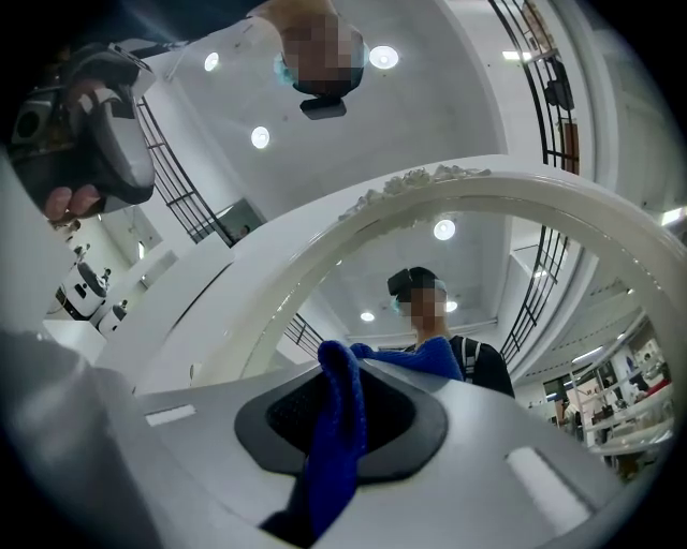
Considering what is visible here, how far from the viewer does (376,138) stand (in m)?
2.85

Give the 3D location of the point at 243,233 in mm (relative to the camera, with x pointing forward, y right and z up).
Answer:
(3749, -2566, 1172)

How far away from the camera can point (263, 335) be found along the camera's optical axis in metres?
0.21

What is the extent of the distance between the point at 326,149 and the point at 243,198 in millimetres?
2702

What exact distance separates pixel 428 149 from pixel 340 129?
1.98 m

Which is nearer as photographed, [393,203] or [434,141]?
[393,203]

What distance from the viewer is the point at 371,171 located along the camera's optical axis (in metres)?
3.38

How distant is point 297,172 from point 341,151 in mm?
1224

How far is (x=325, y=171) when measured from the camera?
3.56 metres

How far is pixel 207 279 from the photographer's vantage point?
0.87 meters

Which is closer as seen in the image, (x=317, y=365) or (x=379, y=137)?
(x=317, y=365)

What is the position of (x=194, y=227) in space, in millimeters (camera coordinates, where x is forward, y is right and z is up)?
(2788, -3275, 1126)

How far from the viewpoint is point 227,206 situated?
3.50 meters

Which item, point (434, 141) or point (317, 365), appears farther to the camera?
point (434, 141)

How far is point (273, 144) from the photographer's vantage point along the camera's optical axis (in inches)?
123.59

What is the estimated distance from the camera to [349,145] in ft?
9.98

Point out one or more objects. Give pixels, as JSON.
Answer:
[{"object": "black balcony railing", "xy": [177, 183]}]

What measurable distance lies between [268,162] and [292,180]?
79.7cm
